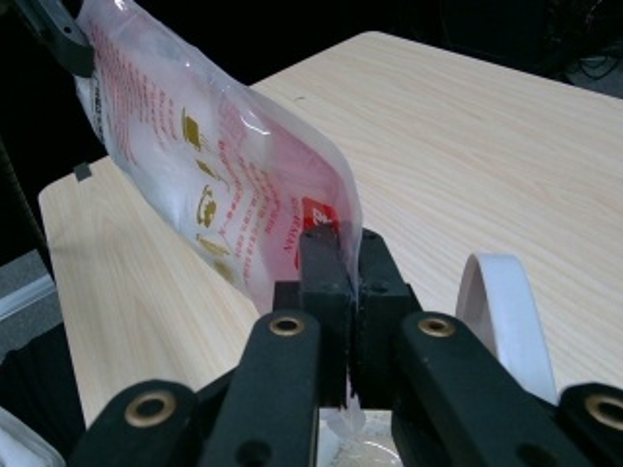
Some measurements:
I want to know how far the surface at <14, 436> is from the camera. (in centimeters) About 36.0 centimeters.
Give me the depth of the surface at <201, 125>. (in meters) It's roughly 0.157 meters from the lens.
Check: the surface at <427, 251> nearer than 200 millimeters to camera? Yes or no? no
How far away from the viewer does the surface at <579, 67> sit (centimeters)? 161.1 centimeters, roughly.
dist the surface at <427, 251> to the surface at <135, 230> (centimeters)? That's roughly 31.4 centimeters.
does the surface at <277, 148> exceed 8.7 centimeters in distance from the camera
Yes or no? yes
